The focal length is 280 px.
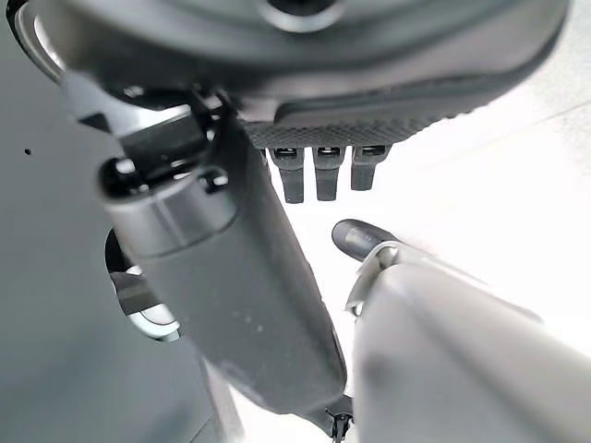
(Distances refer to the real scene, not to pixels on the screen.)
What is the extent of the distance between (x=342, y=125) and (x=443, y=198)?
516 mm

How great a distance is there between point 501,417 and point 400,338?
53 millimetres

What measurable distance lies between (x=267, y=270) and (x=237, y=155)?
0.095 ft

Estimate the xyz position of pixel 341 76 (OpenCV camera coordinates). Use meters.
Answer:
(0.009, -0.028, 0.051)

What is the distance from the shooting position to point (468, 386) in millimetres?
123

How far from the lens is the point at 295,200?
0.177 meters

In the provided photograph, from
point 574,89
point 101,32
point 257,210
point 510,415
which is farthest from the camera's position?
point 574,89

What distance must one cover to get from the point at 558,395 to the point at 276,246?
0.138 meters

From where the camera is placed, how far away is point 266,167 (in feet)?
0.240

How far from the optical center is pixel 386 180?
531mm

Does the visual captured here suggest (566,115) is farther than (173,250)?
Yes

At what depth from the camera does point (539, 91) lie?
0.479 m

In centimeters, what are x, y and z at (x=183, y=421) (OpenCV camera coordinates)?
(-18.5, 32.1, 46.6)

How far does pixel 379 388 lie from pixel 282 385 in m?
0.100

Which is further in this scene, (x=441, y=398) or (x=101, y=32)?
(x=441, y=398)

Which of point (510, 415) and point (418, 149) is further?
point (418, 149)

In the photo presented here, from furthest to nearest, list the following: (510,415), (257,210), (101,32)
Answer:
(510,415) → (257,210) → (101,32)

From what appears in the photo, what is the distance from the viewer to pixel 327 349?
9.8cm

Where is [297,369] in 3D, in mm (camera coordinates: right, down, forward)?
(1, 47, 94)

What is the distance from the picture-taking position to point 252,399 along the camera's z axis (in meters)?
0.100

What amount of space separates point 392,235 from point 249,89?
511 millimetres

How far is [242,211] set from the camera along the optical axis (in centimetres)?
6.2

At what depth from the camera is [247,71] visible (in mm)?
50
